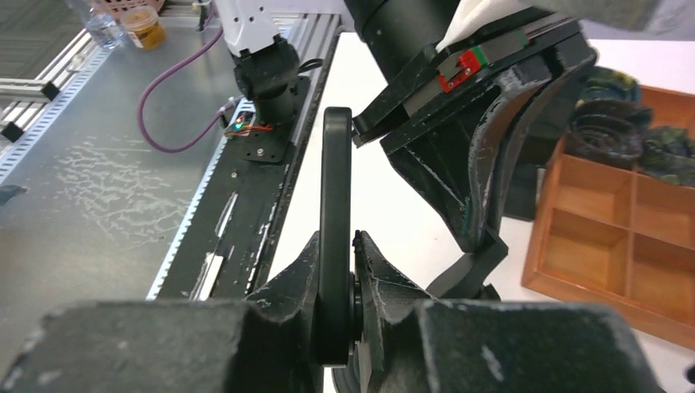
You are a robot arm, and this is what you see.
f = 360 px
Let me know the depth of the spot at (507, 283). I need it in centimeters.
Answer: around 41.8 centimeters
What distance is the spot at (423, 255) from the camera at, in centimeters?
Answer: around 44.5 centimeters
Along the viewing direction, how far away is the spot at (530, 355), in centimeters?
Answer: around 3.1 centimeters
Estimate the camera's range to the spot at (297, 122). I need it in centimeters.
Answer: around 58.6 centimeters
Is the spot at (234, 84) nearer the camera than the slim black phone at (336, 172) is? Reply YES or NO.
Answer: NO
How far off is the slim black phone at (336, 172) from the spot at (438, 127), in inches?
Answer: around 4.0 inches
